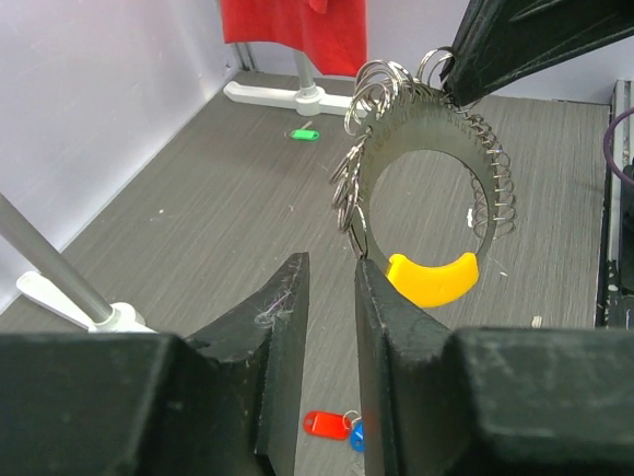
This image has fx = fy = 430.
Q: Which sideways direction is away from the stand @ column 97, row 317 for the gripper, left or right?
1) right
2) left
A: 1
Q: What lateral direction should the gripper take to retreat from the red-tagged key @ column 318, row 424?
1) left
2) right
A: 2
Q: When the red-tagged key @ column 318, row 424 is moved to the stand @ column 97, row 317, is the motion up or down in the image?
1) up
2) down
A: 1
